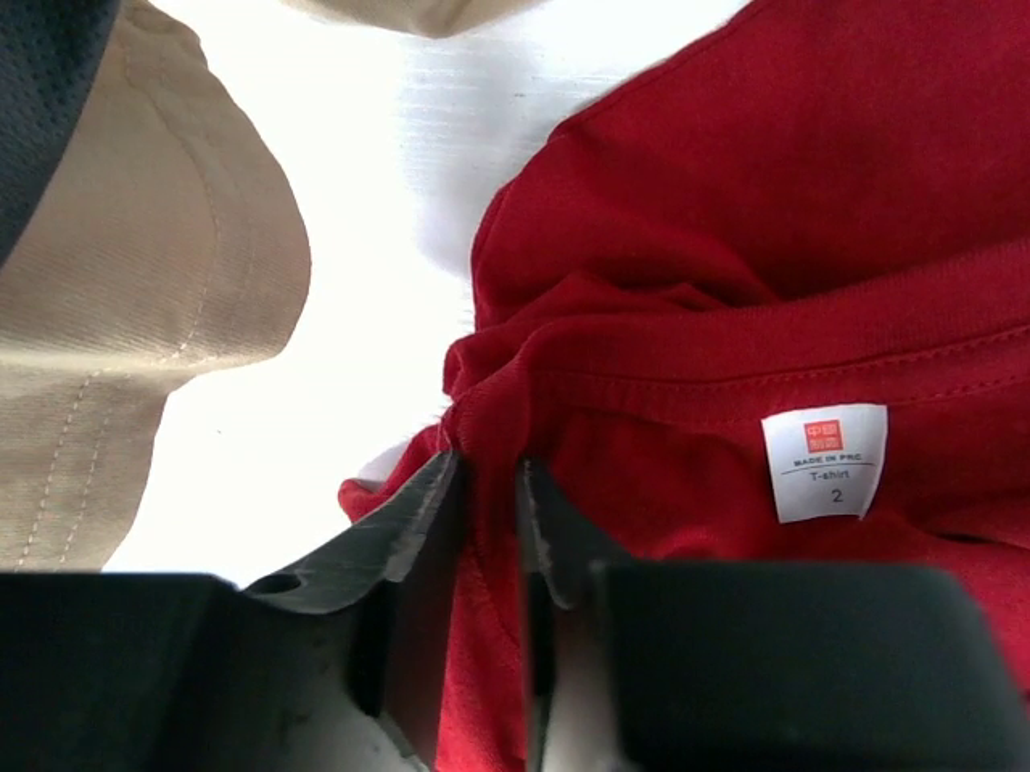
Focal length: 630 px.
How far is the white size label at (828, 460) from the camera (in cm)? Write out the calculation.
Actual span ~ 2.5 cm
Edges: (824, 408), (833, 515)
Apparent span = sqrt((833 - 824)**2 + (515 - 408)**2) = 107 px
Depth = focal length * actual span / apparent span = 630 * 2.5 / 107 = 14.7 cm
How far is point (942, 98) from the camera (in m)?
0.134
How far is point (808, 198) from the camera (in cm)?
14.9
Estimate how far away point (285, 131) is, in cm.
19.3
